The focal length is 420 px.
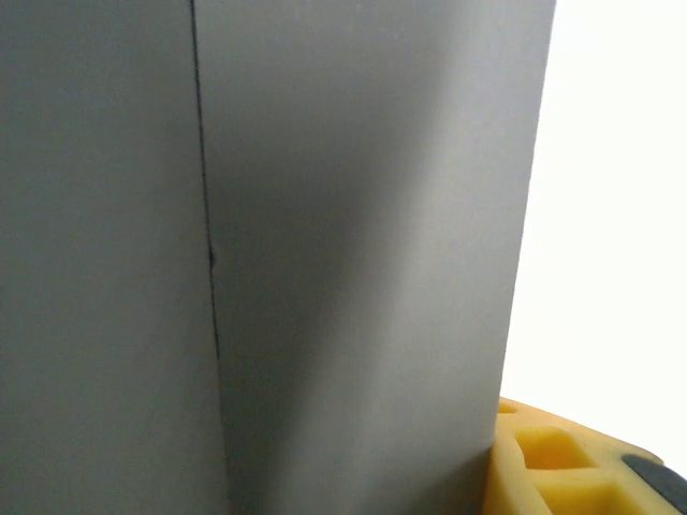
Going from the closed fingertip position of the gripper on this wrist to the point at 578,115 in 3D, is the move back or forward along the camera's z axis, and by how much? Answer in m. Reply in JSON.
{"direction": "forward", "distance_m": 0.091}

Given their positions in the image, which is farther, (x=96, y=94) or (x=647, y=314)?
(x=647, y=314)

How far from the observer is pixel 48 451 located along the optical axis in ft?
0.130

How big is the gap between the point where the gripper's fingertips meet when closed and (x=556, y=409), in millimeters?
151

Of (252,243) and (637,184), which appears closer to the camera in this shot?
(252,243)

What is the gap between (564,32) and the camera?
0.181 metres

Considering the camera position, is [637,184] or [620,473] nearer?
[620,473]

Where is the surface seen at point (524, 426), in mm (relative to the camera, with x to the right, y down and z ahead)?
(30, 28, 69)

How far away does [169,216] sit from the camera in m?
0.041

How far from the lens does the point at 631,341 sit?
0.190 metres

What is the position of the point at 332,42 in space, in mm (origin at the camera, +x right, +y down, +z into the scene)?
(-1, -21, 41)

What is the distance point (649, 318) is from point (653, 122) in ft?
0.282

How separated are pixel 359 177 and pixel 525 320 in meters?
0.177

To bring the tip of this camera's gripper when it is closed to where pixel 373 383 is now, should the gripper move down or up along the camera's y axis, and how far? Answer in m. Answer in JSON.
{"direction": "up", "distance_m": 0.019}

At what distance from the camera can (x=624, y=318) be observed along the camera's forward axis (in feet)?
0.623

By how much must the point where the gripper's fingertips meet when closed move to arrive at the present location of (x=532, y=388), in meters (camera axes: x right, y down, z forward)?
(0.090, 0.028, 0.106)

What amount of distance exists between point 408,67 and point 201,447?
1.89 inches

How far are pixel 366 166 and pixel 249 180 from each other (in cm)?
1.3

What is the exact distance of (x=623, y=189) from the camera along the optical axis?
0.184 m

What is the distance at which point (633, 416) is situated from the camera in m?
0.193

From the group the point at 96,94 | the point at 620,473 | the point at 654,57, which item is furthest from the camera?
the point at 654,57

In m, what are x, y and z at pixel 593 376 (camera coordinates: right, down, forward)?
(0.118, 0.055, 0.194)

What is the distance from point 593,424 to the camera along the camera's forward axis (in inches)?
7.74

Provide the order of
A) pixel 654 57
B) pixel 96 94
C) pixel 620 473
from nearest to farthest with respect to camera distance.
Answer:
pixel 96 94 → pixel 620 473 → pixel 654 57

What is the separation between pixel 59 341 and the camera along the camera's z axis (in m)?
0.039

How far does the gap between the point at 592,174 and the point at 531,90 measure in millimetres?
165

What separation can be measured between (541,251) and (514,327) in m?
0.038
